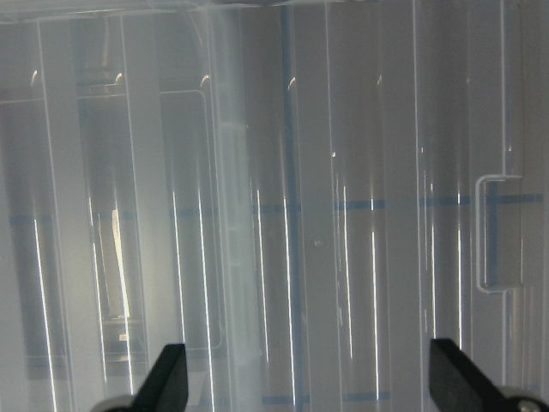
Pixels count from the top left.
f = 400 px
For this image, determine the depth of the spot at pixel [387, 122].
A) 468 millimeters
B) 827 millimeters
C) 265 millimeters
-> A
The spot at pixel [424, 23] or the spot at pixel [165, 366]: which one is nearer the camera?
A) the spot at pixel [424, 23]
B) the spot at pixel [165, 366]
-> B
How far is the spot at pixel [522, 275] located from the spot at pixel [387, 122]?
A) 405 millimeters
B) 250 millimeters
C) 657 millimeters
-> B
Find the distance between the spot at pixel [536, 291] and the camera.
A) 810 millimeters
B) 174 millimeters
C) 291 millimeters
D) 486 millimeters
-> D
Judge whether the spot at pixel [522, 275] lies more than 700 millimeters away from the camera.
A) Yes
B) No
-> B
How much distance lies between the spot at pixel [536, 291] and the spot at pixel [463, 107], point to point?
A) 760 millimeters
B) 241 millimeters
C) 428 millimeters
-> B
